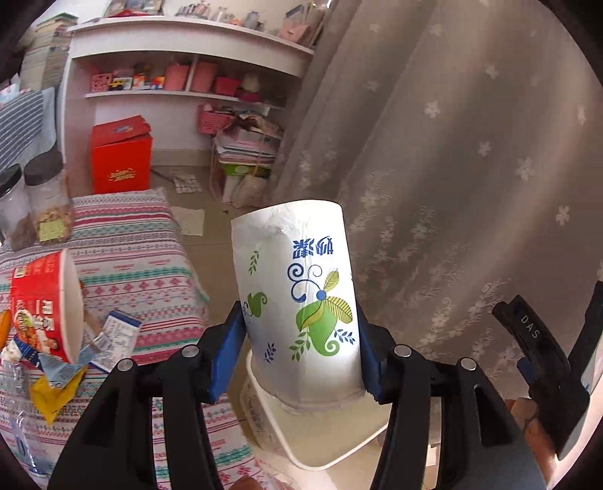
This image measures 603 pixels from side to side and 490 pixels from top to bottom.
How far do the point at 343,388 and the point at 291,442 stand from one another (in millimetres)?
344

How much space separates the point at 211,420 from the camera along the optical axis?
0.759ft

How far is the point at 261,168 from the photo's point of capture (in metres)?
0.97

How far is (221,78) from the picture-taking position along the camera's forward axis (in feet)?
2.71

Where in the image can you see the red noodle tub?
(45, 305)

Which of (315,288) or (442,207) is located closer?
(315,288)

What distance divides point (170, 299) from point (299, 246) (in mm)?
340

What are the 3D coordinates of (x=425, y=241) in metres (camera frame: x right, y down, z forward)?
(0.300, -0.018, 0.483)

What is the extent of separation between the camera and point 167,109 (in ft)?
3.02

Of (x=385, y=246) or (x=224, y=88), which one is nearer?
(x=385, y=246)

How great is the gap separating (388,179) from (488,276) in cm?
29.6

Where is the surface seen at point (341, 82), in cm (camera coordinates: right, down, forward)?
(12.9, -48.6, 53.9)

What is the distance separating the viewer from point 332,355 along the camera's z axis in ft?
0.28

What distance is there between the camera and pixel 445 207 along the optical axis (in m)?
0.43

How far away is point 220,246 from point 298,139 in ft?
1.61

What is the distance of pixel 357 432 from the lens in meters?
0.30

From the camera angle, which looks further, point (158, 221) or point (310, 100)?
point (310, 100)

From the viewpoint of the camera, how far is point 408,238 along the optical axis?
0.53 m

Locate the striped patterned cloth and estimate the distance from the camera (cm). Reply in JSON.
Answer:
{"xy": [143, 256], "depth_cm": 37.7}
